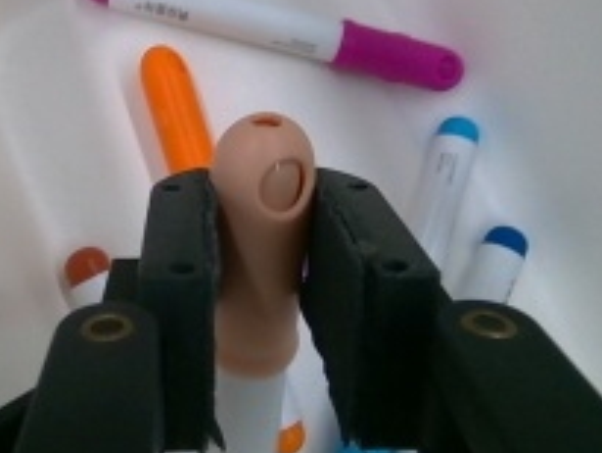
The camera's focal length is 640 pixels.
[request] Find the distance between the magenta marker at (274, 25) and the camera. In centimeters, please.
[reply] Looks like 22 centimeters.
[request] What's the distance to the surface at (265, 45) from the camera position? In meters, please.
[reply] The surface at (265, 45) sits about 0.22 meters away.
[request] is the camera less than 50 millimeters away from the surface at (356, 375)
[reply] No.
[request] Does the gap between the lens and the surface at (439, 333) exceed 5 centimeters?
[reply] Yes.
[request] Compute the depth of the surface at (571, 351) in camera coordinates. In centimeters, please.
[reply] Roughly 25 centimeters from the viewpoint.
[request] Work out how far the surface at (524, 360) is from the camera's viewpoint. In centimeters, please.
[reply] About 7 centimeters.
